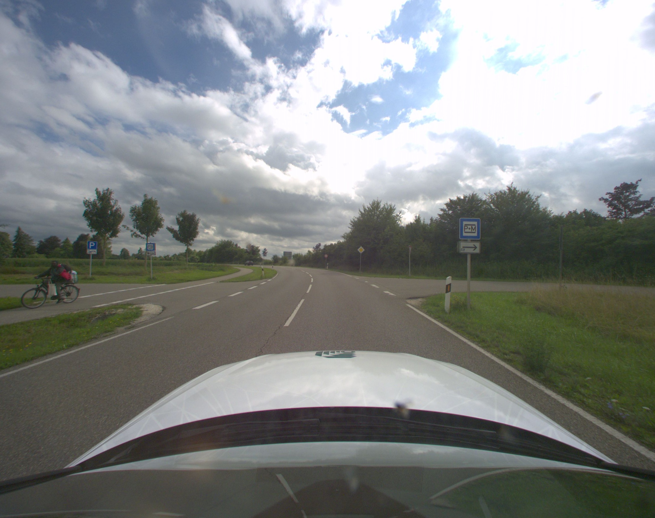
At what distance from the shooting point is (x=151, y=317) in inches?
289

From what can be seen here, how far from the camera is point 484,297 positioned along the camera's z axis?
9159mm

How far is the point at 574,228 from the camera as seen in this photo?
19734mm

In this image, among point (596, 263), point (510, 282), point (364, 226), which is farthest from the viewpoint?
point (364, 226)

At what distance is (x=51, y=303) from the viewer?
9126mm

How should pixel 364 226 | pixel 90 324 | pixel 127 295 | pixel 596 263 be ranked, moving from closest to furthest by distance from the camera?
pixel 90 324 < pixel 127 295 < pixel 596 263 < pixel 364 226

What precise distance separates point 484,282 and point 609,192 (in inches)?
828

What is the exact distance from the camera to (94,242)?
60.7 ft

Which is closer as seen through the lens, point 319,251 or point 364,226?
point 364,226

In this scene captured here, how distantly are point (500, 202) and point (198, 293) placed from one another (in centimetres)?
2468

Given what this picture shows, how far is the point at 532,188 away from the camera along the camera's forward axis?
20.6 m

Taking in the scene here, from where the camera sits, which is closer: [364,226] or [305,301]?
[305,301]

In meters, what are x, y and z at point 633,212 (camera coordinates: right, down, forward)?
(26.49, -3.89, 21.51)

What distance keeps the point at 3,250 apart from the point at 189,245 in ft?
44.7

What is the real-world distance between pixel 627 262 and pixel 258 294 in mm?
24211

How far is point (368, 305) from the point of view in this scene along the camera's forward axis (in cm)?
803

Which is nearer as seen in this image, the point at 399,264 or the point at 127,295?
the point at 127,295

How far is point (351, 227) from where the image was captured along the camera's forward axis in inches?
1308

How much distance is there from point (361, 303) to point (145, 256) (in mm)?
22428

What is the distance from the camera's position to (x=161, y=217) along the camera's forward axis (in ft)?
73.4

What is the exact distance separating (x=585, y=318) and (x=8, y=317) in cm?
1588

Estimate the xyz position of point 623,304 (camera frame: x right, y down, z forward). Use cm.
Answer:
(735, 116, 619)

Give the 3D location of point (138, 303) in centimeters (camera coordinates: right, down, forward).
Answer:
(-768, 178, 972)
